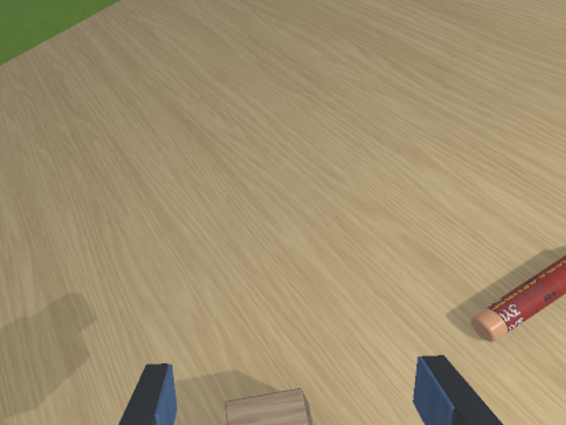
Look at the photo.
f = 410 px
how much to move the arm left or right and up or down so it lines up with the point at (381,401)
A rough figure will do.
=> Right 71 millimetres / down 107 millimetres
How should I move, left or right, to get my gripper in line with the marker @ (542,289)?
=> Right
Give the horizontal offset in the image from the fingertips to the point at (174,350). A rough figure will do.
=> Left 64 millimetres
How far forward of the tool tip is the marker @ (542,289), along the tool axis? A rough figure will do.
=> ~134 millimetres
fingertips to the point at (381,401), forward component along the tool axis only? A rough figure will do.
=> ~114 millimetres
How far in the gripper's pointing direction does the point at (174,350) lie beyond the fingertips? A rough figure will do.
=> ~165 millimetres
